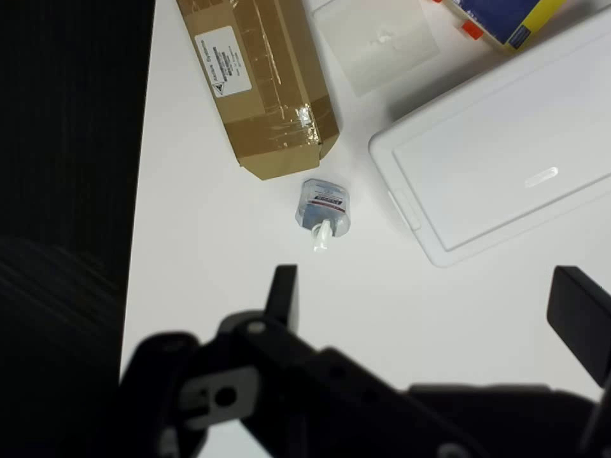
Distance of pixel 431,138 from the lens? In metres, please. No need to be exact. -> 0.54 metres
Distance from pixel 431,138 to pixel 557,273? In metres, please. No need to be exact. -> 0.41 metres
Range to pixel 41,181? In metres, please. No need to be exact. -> 1.56 metres
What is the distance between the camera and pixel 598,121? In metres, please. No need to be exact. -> 0.52 metres
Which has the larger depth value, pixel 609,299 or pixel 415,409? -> Pixel 609,299
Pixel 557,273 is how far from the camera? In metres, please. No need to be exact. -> 0.15 metres
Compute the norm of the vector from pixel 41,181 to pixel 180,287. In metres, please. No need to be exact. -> 1.04 metres
